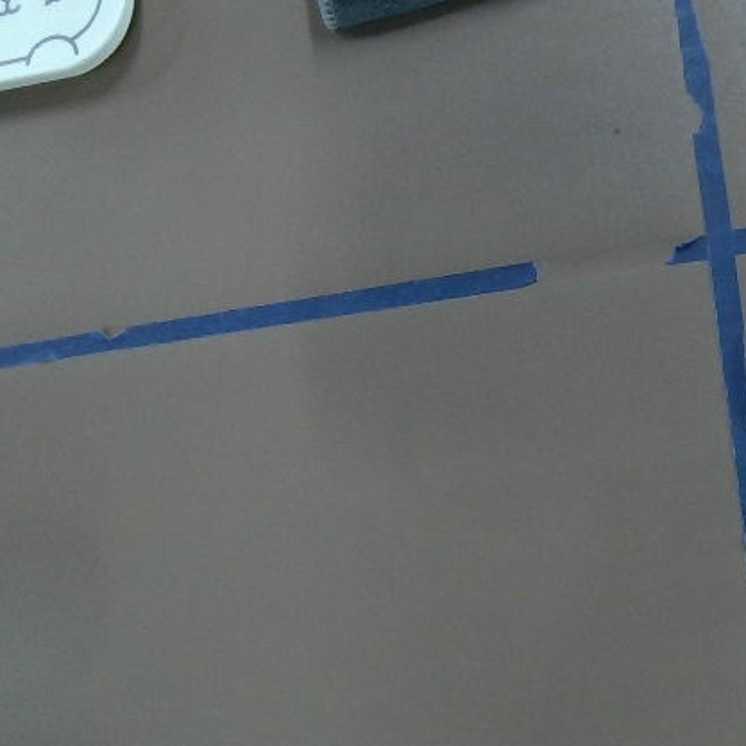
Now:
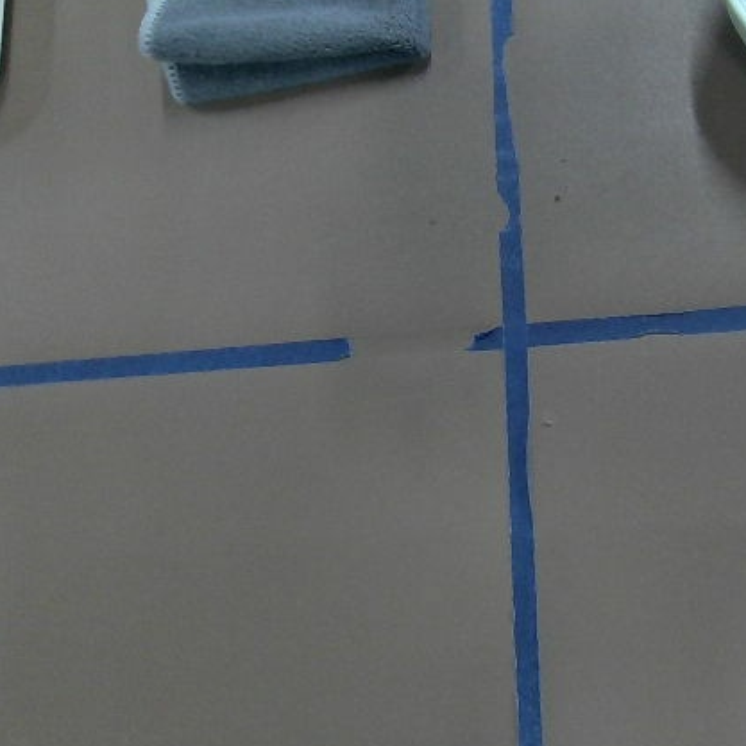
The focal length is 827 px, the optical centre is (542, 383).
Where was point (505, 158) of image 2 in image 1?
[692, 54]
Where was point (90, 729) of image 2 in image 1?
[288, 694]
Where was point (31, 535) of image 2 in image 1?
[207, 496]
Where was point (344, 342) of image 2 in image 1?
[530, 266]
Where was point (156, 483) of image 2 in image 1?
[338, 431]
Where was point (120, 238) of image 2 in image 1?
[277, 178]
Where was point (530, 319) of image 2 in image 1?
[736, 225]
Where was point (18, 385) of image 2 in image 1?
[181, 340]
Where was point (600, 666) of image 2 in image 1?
out of view
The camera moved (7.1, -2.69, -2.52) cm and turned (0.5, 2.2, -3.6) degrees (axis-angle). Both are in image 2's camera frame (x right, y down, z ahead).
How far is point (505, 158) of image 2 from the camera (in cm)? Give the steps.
Same point in image 1: (692, 54)
Lens distortion: small
Corrected for the turn = (692, 54) rotated by (-0.5, -2.2, 3.6) degrees = (679, 73)
Parallax in x = 679 - 505 = 174 px
Pixels from centre = 679 - 542 = 137 px
Depth = (focal length * move right - pixels from centre * move ahead) / parallax = (827 * 7.1 - 137 * (-2.52)) / 174 = (5871.7 - (-345.24)) / 174 = 6216.94 / 174 = 35.7 cm
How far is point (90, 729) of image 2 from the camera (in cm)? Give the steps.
Same point in image 1: (288, 694)
Lens distortion: small
Corrected for the turn = (288, 694) rotated by (-0.5, -2.2, 3.6) degrees = (232, 689)
Parallax in x = 232 - 90 = 142 px
Pixels from centre = 232 - 542 = -310 px
Depth = (focal length * move right - pixels from centre * move ahead) / parallax = (827 * 7.1 - (-310) * (-2.52)) / 142 = (5871.7 - 781.2) / 142 = 5090.5 / 142 = 35.8 cm
